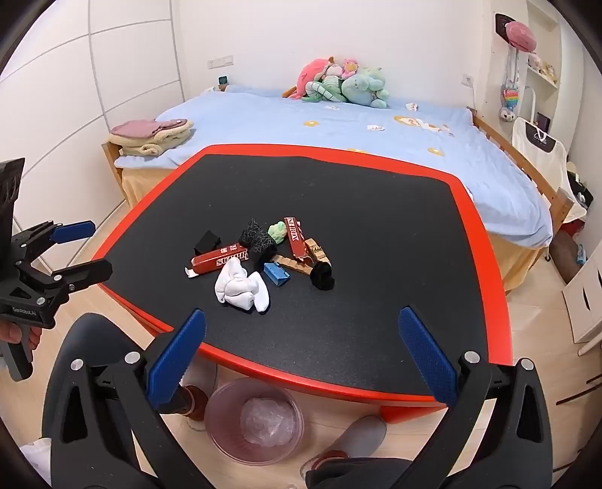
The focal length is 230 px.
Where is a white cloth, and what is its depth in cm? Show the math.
Position in the image: (237, 289)
Edge pixels: (219, 275), (269, 300)
Size in the image = √((269 - 219)² + (300 - 275)²) = 56 px
Actual size ≈ 6.7 cm
Distance = focal length · actual size / size in the image = 230 · 6.7 / 56 = 27.5 cm
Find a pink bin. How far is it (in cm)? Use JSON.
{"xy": [224, 406], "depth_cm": 43.5}
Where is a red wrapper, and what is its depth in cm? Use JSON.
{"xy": [295, 235], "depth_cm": 32.4}
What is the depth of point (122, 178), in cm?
89.1
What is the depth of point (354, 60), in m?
1.124
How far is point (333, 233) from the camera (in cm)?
35.0
